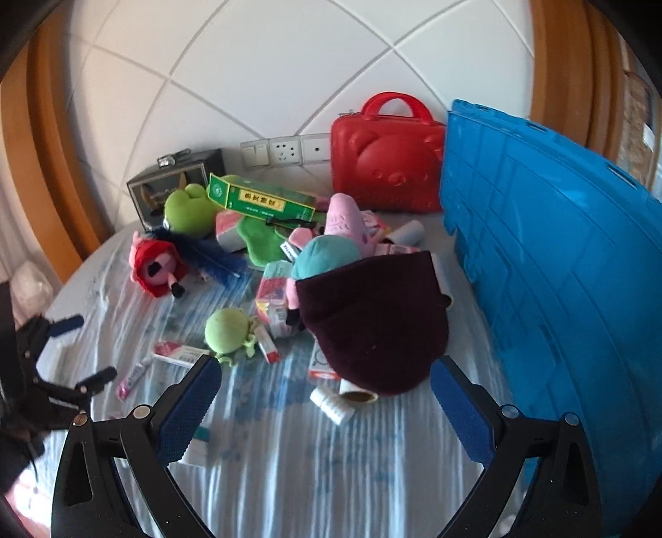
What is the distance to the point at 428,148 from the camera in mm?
462

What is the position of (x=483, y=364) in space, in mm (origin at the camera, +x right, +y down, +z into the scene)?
(222, 117, 298)

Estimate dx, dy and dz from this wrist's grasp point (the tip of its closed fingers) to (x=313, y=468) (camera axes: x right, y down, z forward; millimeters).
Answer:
(-15, 177, 106)

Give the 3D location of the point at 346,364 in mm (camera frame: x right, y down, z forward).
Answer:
(22, 87, 258)

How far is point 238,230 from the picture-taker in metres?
0.434

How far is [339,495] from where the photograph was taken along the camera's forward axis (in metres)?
0.207

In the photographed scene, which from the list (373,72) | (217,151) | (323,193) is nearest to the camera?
(373,72)

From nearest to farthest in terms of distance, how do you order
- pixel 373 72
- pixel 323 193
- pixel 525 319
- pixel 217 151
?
pixel 525 319, pixel 373 72, pixel 217 151, pixel 323 193

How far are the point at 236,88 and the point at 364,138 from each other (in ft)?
1.219

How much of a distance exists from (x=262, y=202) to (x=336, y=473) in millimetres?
421

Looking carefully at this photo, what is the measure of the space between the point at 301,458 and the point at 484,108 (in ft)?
1.735

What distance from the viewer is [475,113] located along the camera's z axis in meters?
0.273

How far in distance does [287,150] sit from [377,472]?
0.712 metres

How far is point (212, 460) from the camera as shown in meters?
0.244

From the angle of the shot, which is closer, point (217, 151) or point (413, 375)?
point (413, 375)

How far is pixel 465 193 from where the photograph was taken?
1.184 ft

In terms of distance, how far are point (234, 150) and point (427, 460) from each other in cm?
78.2

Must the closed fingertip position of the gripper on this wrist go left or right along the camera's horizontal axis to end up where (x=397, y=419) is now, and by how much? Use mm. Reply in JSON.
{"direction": "right", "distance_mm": 85}

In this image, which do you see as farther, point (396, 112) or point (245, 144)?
point (245, 144)

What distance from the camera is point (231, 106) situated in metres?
0.525

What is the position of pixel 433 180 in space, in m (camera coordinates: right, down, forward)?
(0.239, -0.225, 0.501)

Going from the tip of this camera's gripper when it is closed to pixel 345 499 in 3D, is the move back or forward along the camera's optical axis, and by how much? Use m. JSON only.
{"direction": "forward", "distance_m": 0.073}

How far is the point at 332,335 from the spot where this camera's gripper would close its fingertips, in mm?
132

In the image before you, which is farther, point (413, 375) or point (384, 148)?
point (384, 148)

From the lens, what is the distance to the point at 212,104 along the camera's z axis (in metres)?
0.512

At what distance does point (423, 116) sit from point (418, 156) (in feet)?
0.386

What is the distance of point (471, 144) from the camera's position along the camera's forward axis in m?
0.305
